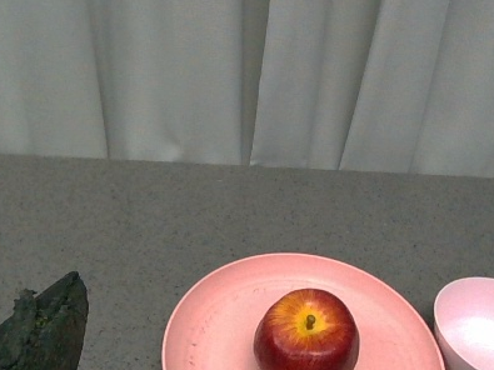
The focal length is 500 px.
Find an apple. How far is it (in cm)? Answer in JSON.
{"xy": [307, 345], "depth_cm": 35.5}
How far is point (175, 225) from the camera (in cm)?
58.1
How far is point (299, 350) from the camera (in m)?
0.354
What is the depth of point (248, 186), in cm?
66.0
